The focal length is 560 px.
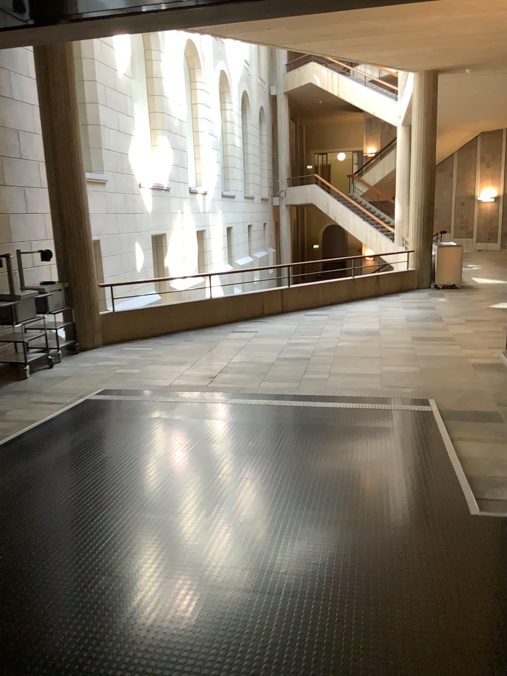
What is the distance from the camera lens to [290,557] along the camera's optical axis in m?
2.79

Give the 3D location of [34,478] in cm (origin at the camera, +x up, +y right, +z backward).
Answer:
(-98, -146, -374)

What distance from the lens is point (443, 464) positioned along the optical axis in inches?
154

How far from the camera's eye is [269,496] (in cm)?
348

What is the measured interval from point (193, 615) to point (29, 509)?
1.47 metres

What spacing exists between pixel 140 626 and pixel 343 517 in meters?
1.32

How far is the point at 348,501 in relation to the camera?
3373 millimetres

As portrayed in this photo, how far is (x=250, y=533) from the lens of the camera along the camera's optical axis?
3.04m

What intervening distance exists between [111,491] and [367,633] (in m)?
1.90

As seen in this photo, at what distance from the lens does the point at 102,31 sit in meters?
3.34

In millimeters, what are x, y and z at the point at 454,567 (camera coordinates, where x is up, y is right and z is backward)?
(-1124, 956, -2658)

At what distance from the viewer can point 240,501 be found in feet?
11.2

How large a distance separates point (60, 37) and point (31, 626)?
3090mm

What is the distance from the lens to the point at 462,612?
235cm

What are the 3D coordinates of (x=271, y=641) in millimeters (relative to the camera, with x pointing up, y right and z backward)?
(-1220, 77, -2199)

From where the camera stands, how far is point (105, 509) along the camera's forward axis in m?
3.31
